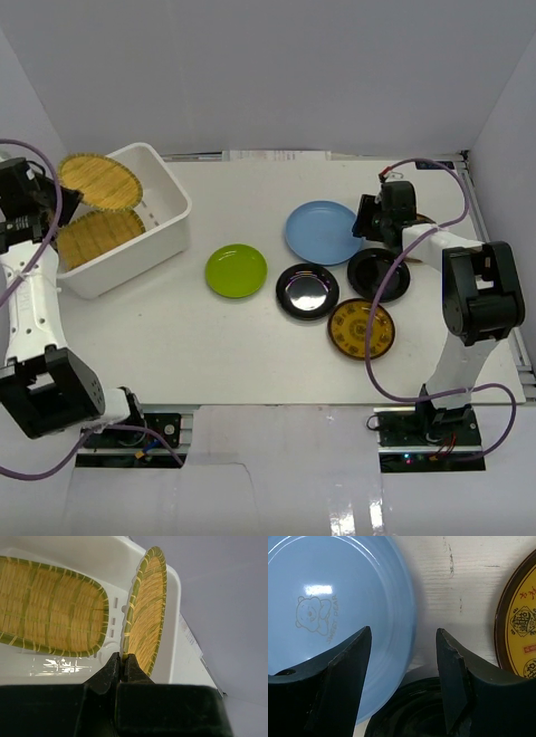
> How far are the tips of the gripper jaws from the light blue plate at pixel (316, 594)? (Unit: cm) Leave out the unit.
10.5
